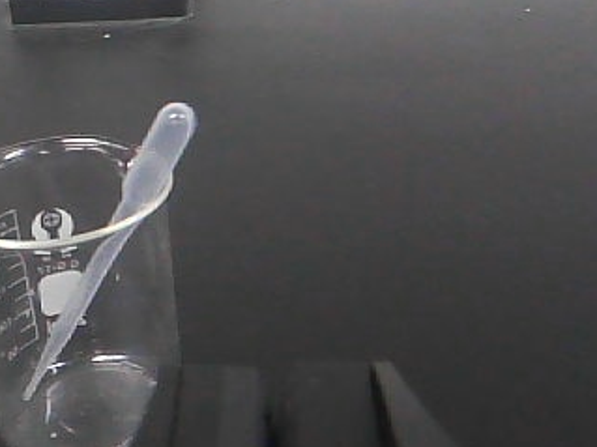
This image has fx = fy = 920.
Query: Find the distance between the point at 88,404 and the camera. (Unit: millimetres)
Result: 326 millimeters
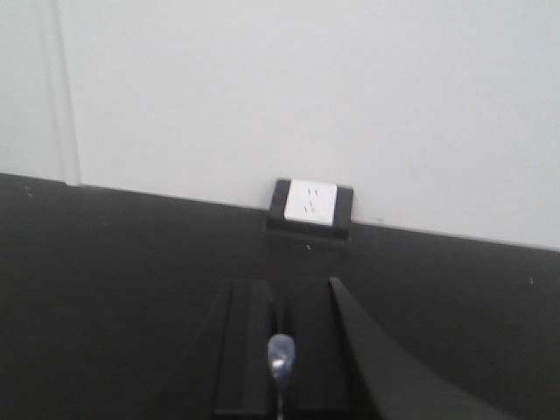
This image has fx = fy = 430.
Query: Find the distance between the point at 444,64 and the camera. (Unit: millimetres)
Result: 718 millimeters
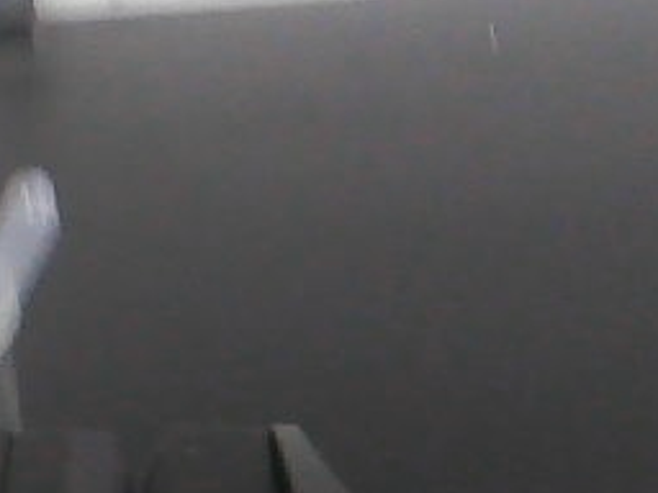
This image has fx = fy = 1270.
Query: Find the distance between the point at 170,460 and the camera. (Unit: millimetres)
Result: 106 millimeters
